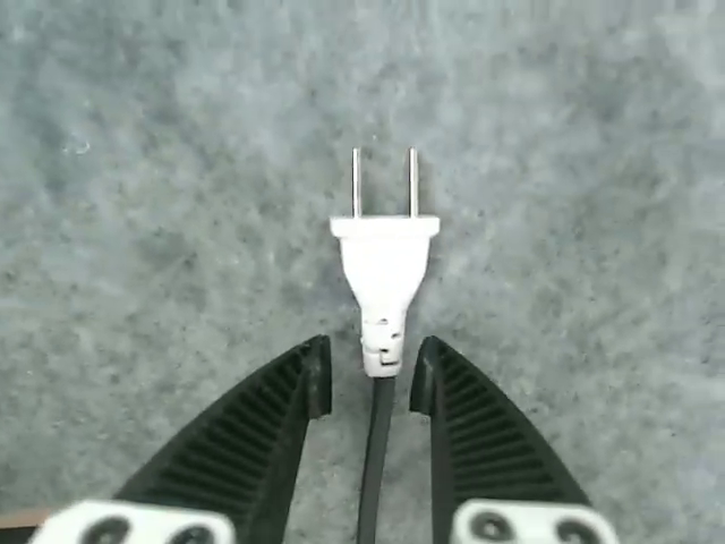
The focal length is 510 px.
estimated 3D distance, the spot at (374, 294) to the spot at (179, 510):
5.7 cm.
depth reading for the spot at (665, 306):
13.7 cm.
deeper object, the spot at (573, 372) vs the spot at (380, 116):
The spot at (573, 372).
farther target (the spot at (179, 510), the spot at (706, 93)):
The spot at (706, 93).
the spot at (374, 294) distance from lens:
11.5 cm.
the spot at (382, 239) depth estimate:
11.1 cm.
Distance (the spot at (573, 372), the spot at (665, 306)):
3.0 cm.
